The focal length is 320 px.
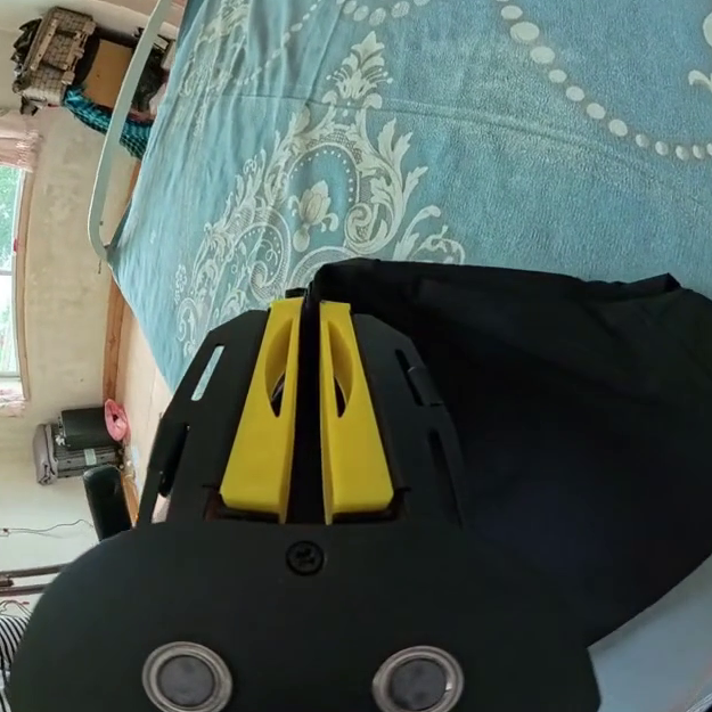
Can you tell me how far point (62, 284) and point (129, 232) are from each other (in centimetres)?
266.3

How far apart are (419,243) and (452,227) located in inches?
0.95

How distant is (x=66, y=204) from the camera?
1.734 m

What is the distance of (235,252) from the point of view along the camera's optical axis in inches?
12.55

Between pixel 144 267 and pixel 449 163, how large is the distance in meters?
0.580

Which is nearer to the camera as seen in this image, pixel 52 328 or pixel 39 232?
pixel 39 232

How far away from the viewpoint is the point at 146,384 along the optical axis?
7.767 feet

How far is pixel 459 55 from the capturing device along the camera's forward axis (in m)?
0.153

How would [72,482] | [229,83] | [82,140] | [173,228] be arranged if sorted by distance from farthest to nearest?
1. [72,482]
2. [82,140]
3. [173,228]
4. [229,83]

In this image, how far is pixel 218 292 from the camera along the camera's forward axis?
0.344 m

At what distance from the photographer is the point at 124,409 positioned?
2.882m

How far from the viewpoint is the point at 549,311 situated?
14.6 centimetres

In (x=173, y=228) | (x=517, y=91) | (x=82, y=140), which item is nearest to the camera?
(x=517, y=91)

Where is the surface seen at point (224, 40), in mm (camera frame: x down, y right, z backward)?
(-506, -193, -321)

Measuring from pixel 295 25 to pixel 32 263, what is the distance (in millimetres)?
3177

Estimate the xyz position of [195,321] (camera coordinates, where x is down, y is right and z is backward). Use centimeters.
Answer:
(-4.1, -21.0, -38.3)

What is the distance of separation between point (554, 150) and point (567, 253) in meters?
0.058

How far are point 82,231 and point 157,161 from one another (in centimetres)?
250.5

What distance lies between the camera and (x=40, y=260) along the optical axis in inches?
71.42

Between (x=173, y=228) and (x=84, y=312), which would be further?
(x=84, y=312)

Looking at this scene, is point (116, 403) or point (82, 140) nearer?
point (82, 140)

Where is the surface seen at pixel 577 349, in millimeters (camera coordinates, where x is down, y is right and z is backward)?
(0, 109, -140)

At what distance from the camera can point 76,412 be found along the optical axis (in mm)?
2773
